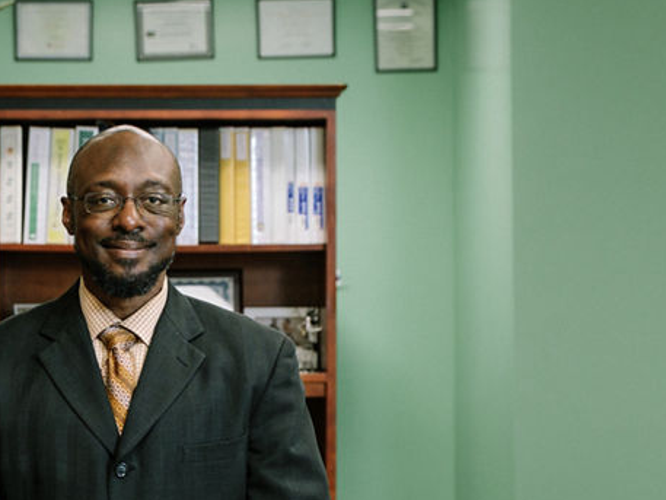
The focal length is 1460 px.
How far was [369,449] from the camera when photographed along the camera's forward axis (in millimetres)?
5792

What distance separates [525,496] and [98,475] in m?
3.00

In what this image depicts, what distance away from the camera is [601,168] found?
4.81 meters

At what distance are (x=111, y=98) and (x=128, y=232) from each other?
96.2 inches

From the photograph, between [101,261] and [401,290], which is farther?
[401,290]

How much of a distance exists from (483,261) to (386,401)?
2.66 ft

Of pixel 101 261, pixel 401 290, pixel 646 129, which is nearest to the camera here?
pixel 101 261

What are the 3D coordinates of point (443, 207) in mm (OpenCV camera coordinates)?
(429, -163, 5857)

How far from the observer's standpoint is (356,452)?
5.79 meters

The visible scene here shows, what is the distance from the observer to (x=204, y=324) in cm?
214

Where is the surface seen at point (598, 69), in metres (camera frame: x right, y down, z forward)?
(0.83, -0.57, 4.82)

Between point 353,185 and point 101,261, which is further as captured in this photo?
point 353,185

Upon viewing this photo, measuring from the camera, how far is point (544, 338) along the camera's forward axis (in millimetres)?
4826

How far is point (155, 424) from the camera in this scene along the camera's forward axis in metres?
2.03

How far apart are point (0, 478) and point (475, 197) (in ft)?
11.8

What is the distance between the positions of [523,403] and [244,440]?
112 inches

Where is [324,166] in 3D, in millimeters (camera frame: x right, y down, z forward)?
(-30, -250, 4484)

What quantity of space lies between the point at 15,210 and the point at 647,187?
1.99 meters

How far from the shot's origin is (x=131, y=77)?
5.73 metres

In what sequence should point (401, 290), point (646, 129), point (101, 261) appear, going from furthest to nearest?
point (401, 290) > point (646, 129) > point (101, 261)

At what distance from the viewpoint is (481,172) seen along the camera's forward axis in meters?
5.35

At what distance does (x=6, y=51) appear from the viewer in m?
5.68
